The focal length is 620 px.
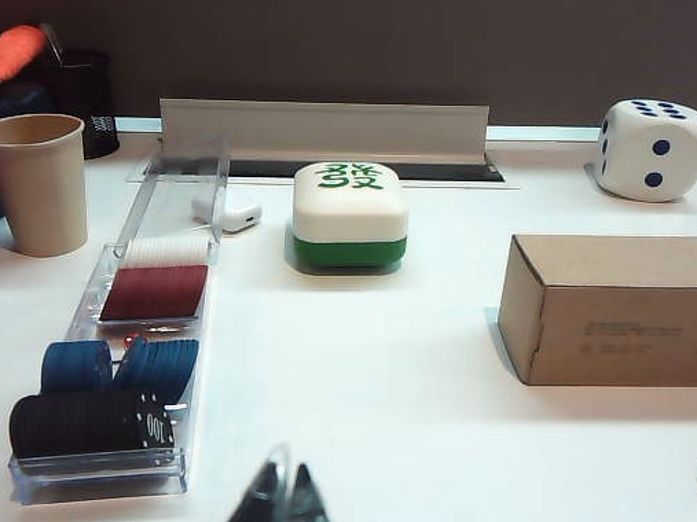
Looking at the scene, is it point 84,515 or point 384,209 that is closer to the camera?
point 84,515

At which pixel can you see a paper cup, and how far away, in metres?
[32,180], 0.446 metres

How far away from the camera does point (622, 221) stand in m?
0.569

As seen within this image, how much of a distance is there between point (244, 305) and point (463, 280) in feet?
0.540

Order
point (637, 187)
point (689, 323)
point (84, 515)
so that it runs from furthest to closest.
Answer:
point (637, 187) > point (689, 323) > point (84, 515)

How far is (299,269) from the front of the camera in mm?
476

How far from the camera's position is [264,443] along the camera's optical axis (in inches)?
12.73

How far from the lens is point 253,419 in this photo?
337 mm

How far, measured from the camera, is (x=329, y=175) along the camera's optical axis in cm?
48.3

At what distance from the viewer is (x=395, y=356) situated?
387 mm

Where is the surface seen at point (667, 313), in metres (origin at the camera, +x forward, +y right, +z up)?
(0.347, 0.175, -0.029)

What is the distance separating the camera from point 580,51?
2.317 feet

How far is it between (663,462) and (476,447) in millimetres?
93

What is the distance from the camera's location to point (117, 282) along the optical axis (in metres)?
0.384

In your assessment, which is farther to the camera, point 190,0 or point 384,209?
point 190,0

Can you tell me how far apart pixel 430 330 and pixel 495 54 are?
0.421 meters

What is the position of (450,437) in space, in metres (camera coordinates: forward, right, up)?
(0.330, 0.053, -0.092)

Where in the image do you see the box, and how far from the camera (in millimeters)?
[644, 308], 345 millimeters

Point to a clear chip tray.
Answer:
(112,319)

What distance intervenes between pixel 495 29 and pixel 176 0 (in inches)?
13.83
